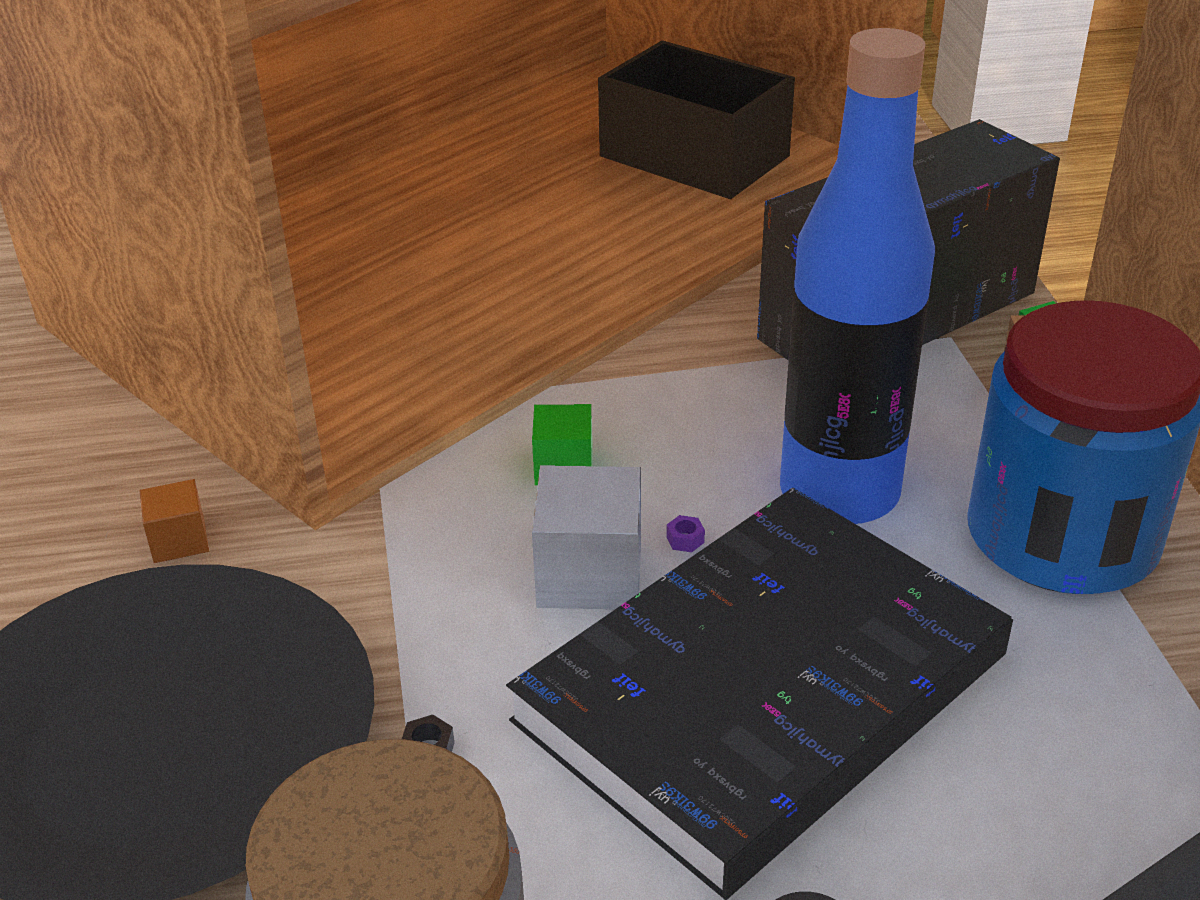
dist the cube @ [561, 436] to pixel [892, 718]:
223 mm
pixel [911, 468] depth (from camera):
753 mm
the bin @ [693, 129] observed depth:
944 mm
